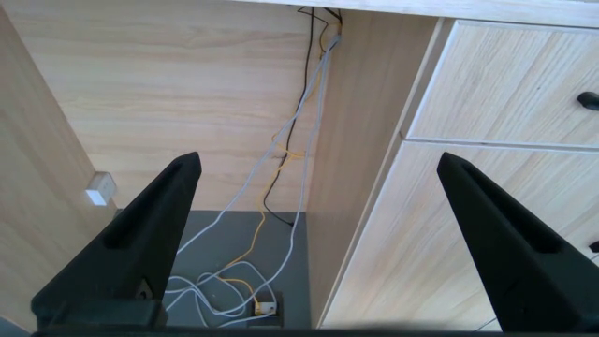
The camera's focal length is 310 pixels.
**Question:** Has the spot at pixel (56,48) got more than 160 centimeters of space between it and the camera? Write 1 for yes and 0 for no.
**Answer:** 0

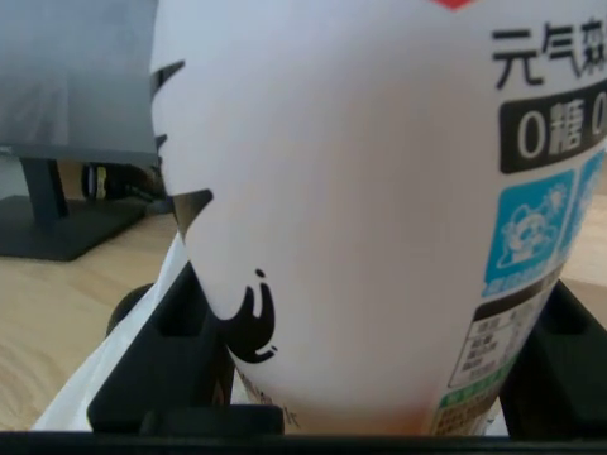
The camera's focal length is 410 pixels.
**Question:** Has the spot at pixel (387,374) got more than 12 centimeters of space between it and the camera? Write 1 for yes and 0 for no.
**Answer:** 0

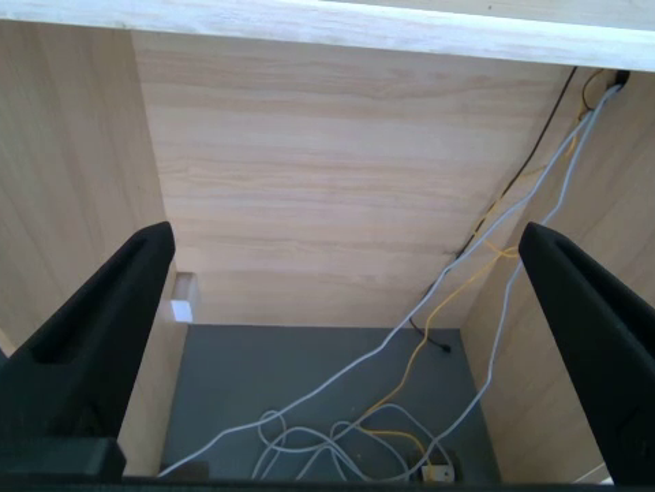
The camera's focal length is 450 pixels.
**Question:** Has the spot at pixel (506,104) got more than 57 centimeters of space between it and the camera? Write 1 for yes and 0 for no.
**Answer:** 1

